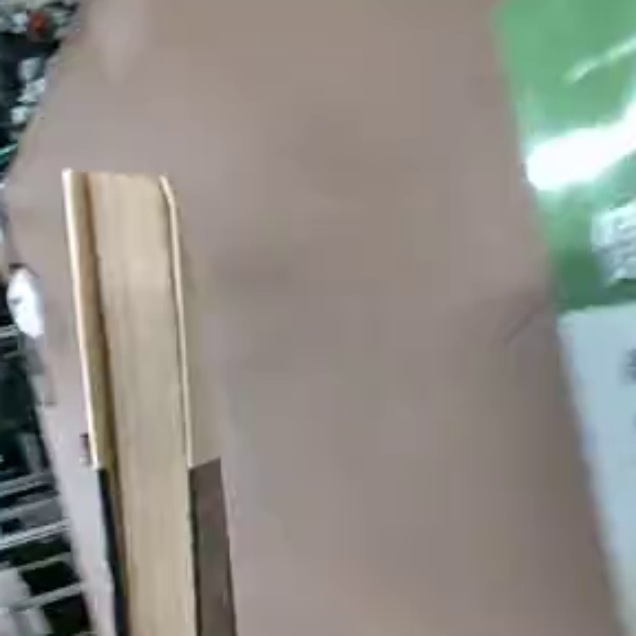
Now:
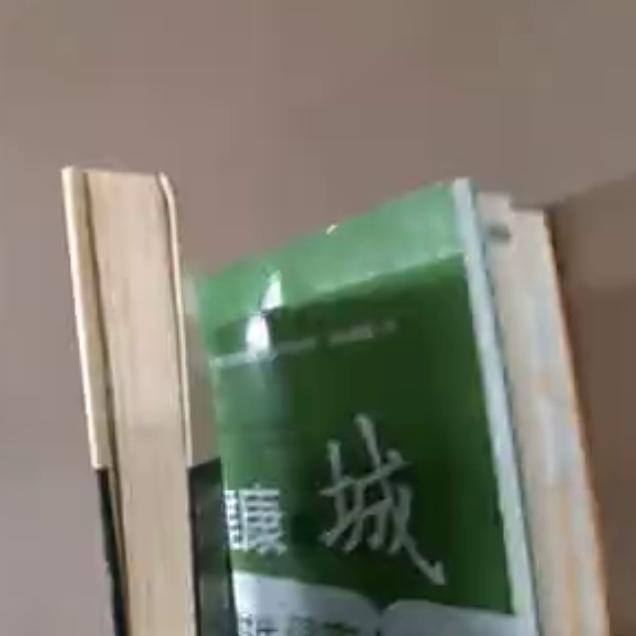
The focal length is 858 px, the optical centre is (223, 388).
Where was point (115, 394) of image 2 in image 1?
moved
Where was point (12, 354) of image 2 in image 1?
[277, 169]
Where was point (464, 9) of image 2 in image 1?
out of view
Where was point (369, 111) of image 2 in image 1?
out of view
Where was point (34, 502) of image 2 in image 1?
[324, 319]
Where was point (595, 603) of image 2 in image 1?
out of view
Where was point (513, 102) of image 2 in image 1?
out of view
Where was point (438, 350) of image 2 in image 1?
out of view
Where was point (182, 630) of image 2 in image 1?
moved
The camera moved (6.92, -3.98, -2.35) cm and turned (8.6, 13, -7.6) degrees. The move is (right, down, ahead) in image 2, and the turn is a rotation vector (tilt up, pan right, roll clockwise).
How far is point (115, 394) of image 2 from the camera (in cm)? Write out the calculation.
Match in image 1: it moved, so can't triangulate
Depth by eye ≈ 13.3 cm
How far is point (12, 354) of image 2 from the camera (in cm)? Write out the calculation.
Match in image 1: (277, 169)
Lens distortion: small
Without the rotation = (277, 169) rotated by (-8.6, -13, 7.6) degrees = (102, 297)
Parallax in x = 102 - 12 = 90 px
Pixels from centre = 102 - 223 = -121 px
Depth = (focal length · move right - pixels from centre · move ahead) / parallax = (858 · 6.92 - (-121) · (-2.35)) / 90 = (5937.36 - 284.35) / 90 = 5653.01 / 90 = 62.8 cm
